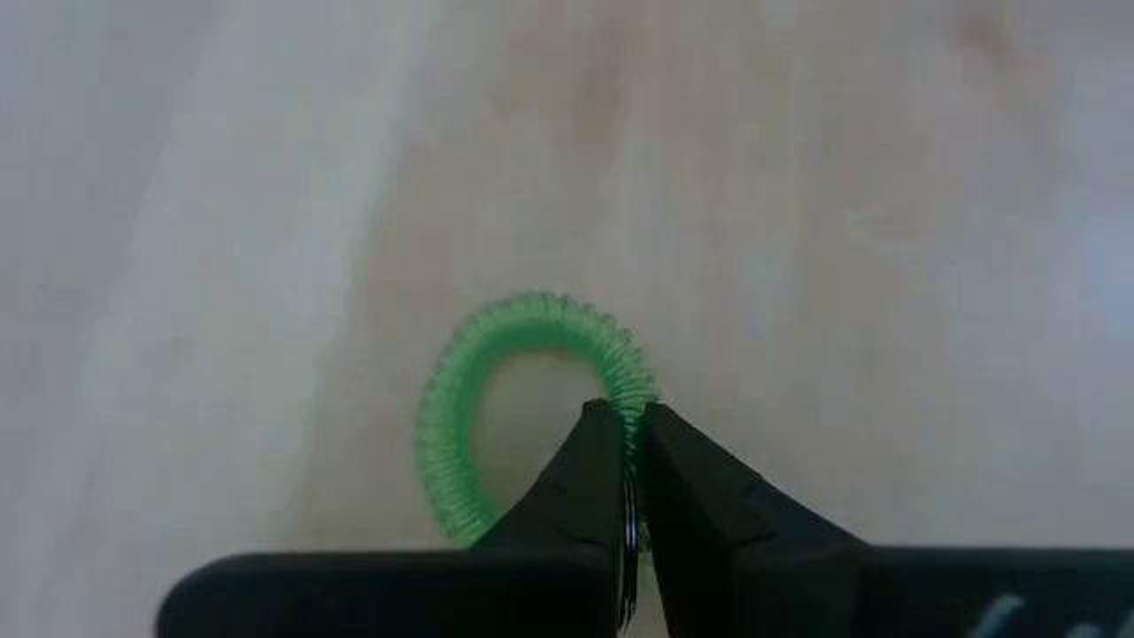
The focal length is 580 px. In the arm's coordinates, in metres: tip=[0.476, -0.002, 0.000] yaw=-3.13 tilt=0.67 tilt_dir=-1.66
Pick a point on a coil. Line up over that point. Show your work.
Coil: at (624, 394)
Where the gripper would land: (623, 425)
Gap right in the picture: about 0.000 m
Gap up in the picture: about 0.005 m
Picture right, in the arm's axes = (cos(yaw), sin(yaw)) = (cos(-3.13), sin(-3.13)) = (-1.000, -0.012)
Picture up, in the arm's axes = (-sin(yaw), cos(yaw)) = (0.012, -1.000)
Move = gap right * picture right + gap up * picture up = 0.000 * (-1.000, -0.012) + 0.005 * (0.012, -1.000) = (0.000, -0.005) m
Goal = tip + move = (0.476, -0.002) + (0.000, -0.005) = (0.476, -0.007) m
Distance to move = sqrt(0.000^2 + (-0.005)^2) = 0.005 m
Lined up to begin with (within 0.02 m)? 0.005 < 0.02, so yes
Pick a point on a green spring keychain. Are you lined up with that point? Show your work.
Green spring keychain: at (465, 390)
Where the gripper would land: (623, 425)
Gap right in the picture: about -0.031 m
Gap up in the picture: about 0.006 m
Picture right, in the arm's axes = (cos(yaw), sin(yaw)) = (cos(-3.13), sin(-3.13)) = (-1.000, -0.012)
Picture up, in the arm's axes = (-sin(yaw), cos(yaw)) = (0.012, -1.000)
Move = gap right * picture right + gap up * picture up = -0.031 * (-1.000, -0.012) + 0.006 * (0.012, -1.000) = (0.031, -0.006) m
Goal = tip + move = (0.476, -0.002) + (0.031, -0.006) = (0.507, -0.008) m
Distance to move = sqrt(0.031^2 + (-0.006)^2) = 0.032 m
Lined up (within 0.02 m)? 0.032 >= 0.02, so no
